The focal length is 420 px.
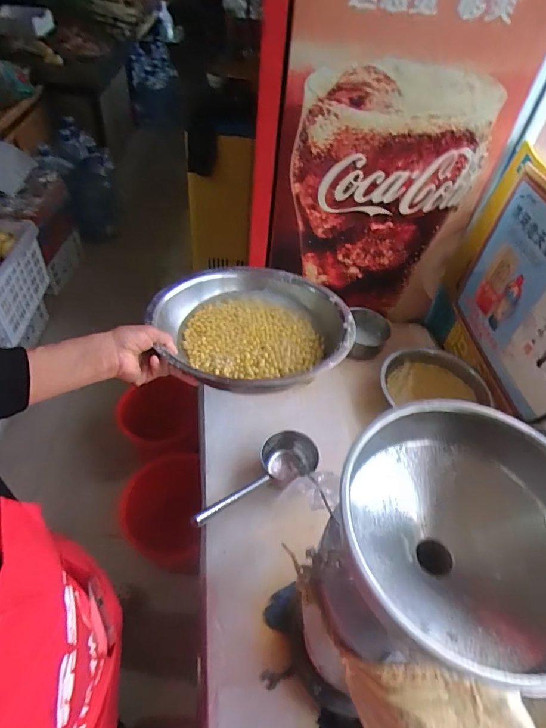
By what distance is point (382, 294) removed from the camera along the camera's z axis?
147.3 cm

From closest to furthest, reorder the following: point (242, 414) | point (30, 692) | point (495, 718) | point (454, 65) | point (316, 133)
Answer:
point (30, 692) < point (495, 718) < point (316, 133) < point (242, 414) < point (454, 65)

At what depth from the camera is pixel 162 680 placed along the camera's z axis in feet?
3.83

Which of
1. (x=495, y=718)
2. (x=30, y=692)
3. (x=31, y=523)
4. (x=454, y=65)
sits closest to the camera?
(x=30, y=692)

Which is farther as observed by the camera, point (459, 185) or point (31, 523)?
point (459, 185)

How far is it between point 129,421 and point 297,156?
102.1 cm

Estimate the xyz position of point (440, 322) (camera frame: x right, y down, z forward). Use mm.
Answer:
(623, -156, 1550)

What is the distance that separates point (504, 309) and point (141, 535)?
50.07 inches

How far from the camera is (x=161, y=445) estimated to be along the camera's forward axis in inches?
54.56

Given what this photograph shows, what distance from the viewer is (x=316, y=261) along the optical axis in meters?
1.33

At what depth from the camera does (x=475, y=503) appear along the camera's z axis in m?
0.48

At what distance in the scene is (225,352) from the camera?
2.217 ft

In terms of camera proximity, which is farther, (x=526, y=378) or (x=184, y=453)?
(x=184, y=453)

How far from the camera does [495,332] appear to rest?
1.26 meters

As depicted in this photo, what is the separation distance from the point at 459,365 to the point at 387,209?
511 mm

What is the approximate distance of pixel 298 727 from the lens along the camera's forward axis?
0.75 m

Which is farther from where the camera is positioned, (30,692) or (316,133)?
(316,133)

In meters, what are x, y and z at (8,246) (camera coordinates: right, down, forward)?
(-1.139, -0.506, 1.794)

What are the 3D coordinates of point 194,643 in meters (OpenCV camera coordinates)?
(-0.230, 0.816, 1.216)

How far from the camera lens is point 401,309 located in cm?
151.1

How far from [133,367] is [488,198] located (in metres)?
1.22

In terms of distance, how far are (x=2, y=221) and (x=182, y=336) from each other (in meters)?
1.66

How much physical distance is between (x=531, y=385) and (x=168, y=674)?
4.173 feet
